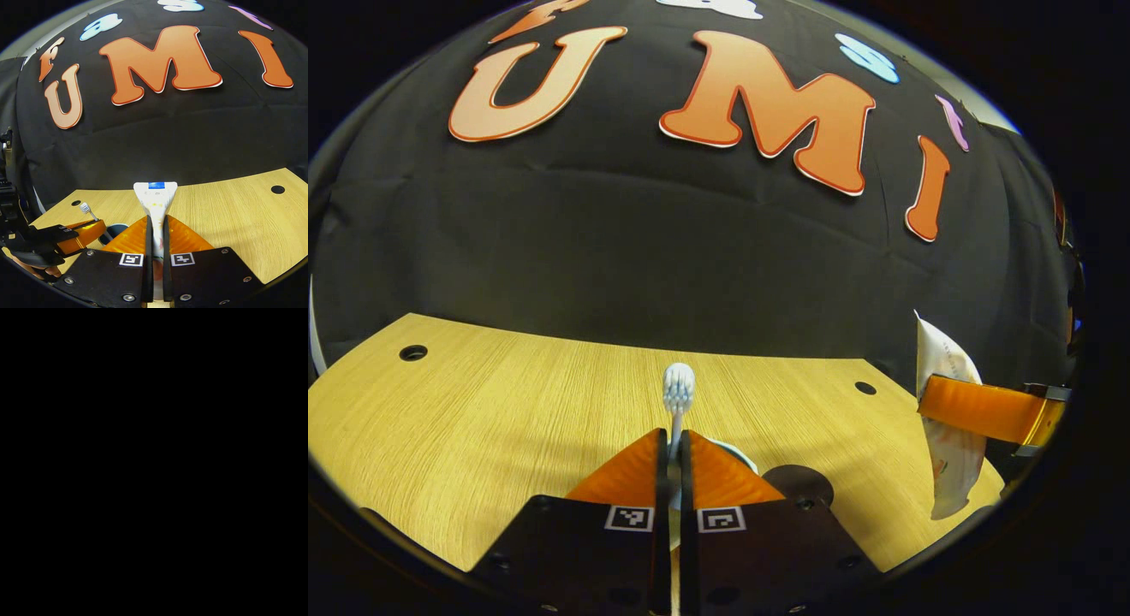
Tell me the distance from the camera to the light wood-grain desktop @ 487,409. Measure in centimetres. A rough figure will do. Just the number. 22
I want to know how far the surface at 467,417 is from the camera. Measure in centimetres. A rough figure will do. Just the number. 19
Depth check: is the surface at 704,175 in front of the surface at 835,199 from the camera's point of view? yes
